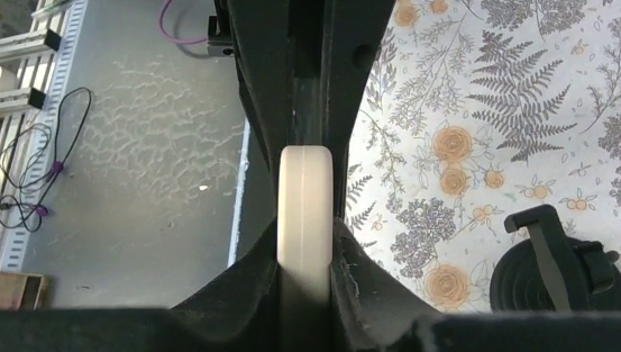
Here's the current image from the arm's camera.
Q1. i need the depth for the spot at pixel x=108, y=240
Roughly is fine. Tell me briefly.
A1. About 638 millimetres.

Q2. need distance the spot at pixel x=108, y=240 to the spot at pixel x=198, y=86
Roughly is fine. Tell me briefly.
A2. I get 236 millimetres.

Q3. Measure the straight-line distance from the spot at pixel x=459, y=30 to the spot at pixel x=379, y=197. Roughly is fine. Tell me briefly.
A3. 212 millimetres

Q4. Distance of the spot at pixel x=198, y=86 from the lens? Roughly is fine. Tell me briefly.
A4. It's 661 millimetres away.

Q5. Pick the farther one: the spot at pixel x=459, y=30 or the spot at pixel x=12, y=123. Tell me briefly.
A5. The spot at pixel x=12, y=123 is further.

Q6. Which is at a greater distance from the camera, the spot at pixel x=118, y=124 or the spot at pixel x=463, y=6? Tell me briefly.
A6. The spot at pixel x=118, y=124 lies farther out.

